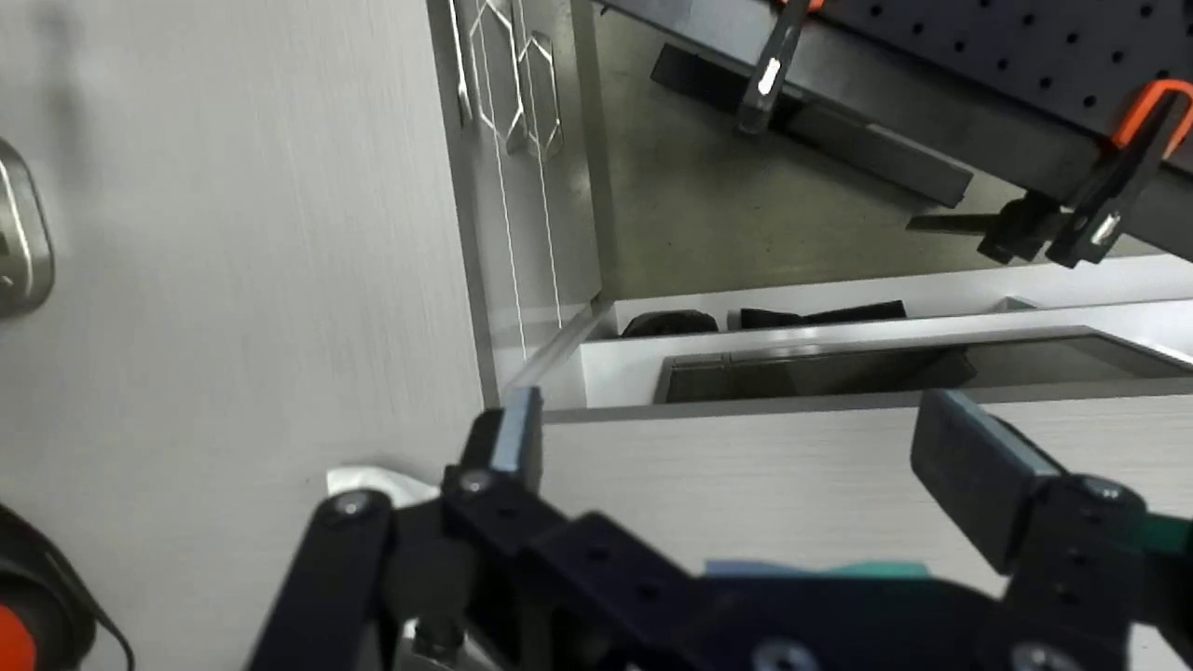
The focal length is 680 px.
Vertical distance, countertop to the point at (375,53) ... 0.0 inches
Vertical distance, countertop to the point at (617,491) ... 1.4 inches
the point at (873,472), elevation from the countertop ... 1.4 inches
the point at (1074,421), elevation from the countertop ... 1.7 inches
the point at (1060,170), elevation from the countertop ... 3.9 inches
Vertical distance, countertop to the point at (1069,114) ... 4.5 inches
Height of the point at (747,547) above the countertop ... 1.4 inches
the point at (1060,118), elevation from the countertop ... 4.3 inches
